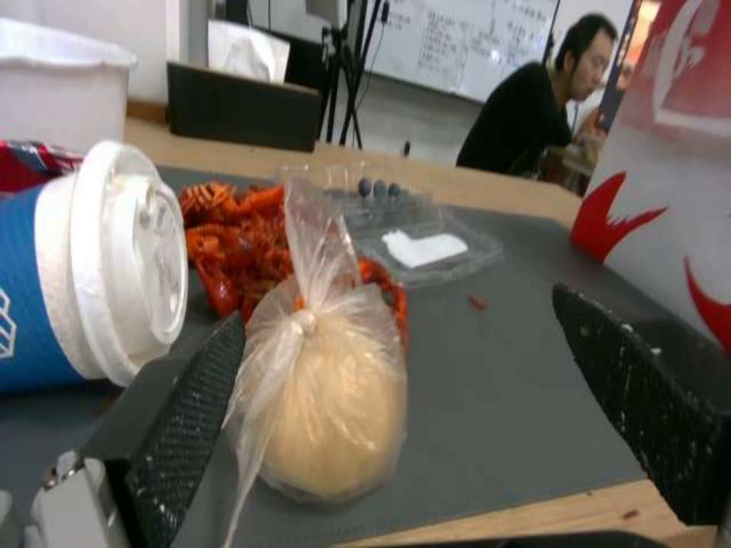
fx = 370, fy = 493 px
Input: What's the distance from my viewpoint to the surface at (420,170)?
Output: approximately 72.5 centimeters
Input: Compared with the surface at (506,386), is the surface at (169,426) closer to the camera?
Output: yep
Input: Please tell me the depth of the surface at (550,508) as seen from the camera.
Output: approximately 19.0 centimeters
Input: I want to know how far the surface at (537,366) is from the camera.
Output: approximately 28.8 centimeters
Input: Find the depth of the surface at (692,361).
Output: approximately 7.6 centimeters
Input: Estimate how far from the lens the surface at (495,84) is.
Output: approximately 272.7 centimeters
